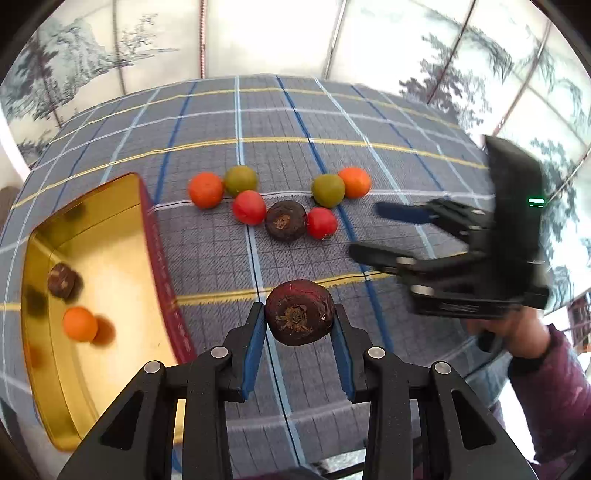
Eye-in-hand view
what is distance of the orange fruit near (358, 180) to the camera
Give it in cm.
about 24.0 centimeters
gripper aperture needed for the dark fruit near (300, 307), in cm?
about 3.4 centimeters
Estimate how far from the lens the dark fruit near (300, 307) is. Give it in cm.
about 10.6 centimeters
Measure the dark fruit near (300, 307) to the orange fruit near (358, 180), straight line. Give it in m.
about 0.183 meters
